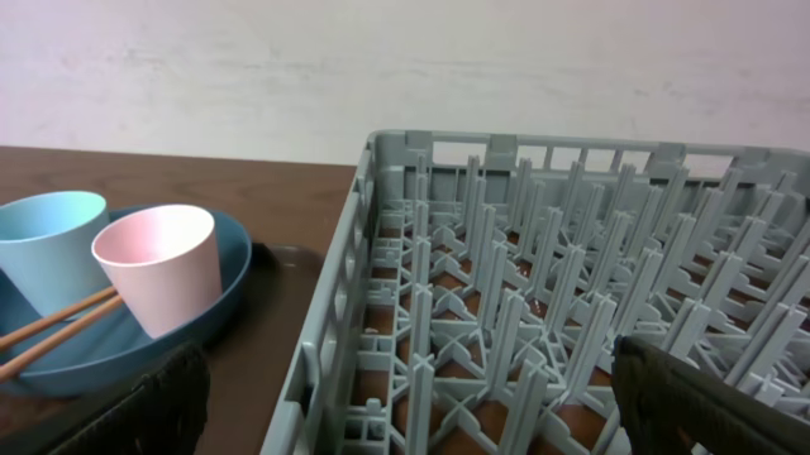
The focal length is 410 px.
If someone wants the gripper to touch the pink cup, which way, right or left, should they move it in the camera's view?
=> left
If this photo were placed immediately to the left of another photo, would the blue plate at (x=52, y=374) be closer to the join than to this photo's outer edge?
=> no
